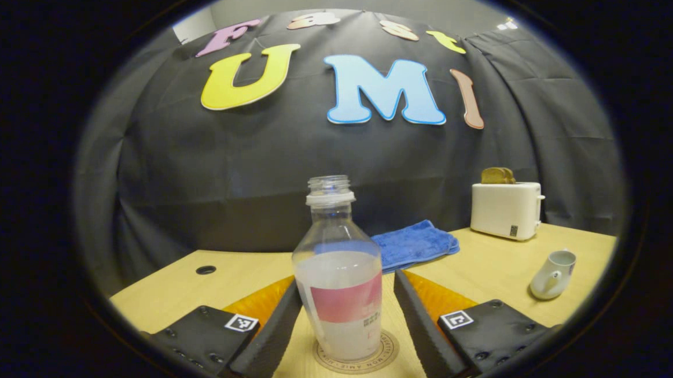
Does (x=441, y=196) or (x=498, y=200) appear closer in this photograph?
(x=498, y=200)

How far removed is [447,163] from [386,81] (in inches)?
13.86

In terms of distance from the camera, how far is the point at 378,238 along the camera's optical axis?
18.59 inches

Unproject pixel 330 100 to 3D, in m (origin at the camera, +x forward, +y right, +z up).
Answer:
(0.471, -0.019, 0.287)

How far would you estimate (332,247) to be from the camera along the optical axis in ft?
0.357

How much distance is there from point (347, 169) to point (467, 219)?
46.7 centimetres

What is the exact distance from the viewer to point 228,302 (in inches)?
9.04

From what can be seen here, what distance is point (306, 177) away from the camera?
470 mm

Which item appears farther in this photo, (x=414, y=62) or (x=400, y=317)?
(x=414, y=62)

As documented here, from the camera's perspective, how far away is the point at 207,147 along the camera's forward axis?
17.47 inches

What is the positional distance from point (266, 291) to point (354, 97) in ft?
1.762

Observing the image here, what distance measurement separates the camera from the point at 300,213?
1.567 ft

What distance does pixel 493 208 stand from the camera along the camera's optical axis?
38.5 centimetres

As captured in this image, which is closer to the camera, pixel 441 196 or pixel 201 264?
pixel 201 264

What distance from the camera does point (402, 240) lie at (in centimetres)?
43.0

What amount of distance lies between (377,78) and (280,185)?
474mm

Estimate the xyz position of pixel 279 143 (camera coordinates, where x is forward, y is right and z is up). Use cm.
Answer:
(46.2, -15.3, 13.8)

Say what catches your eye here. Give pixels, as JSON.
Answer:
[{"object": "round coaster", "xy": [358, 366]}, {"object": "water bottle", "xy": [339, 284]}]
